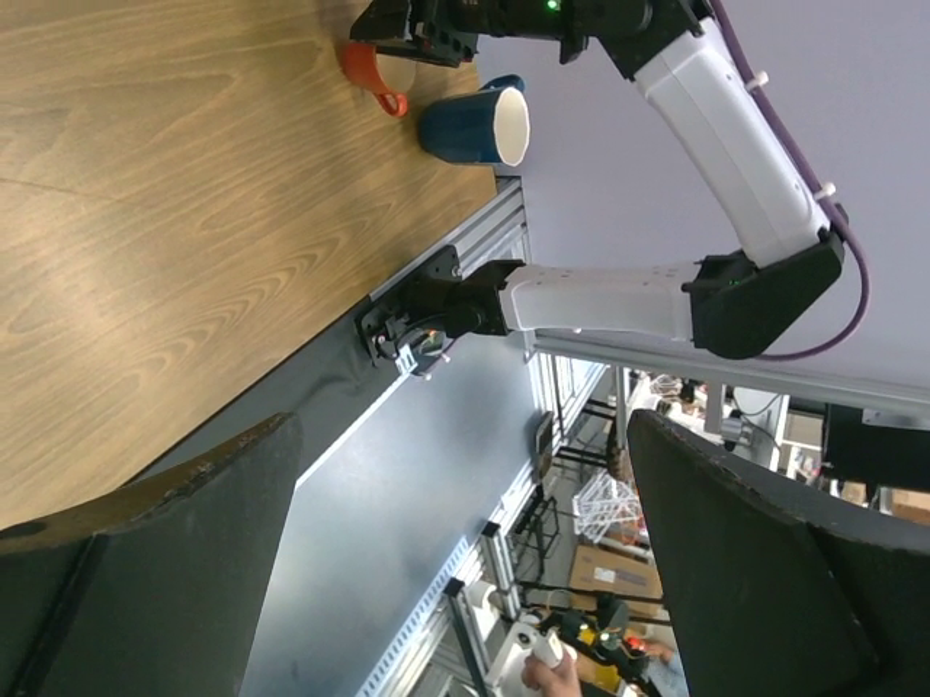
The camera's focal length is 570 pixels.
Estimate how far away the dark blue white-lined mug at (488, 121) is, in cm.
66.7
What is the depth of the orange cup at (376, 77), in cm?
55.4
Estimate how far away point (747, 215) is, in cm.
43.1
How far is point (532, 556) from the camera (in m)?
3.138
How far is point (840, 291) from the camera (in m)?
0.739
